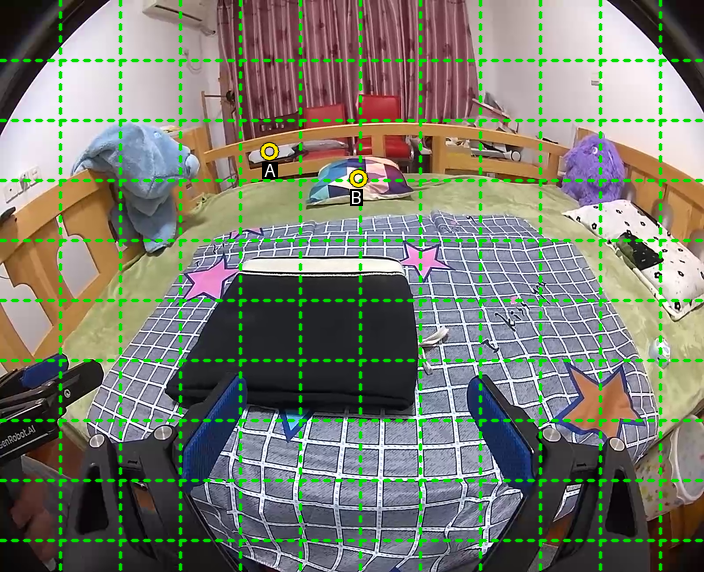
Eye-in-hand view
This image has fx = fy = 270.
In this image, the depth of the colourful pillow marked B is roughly eight hundred eighty-four millimetres.
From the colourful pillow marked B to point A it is one thousand three hundred eighty-nine millimetres.
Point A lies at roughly one thousand eight hundred twenty-eight millimetres from the camera.
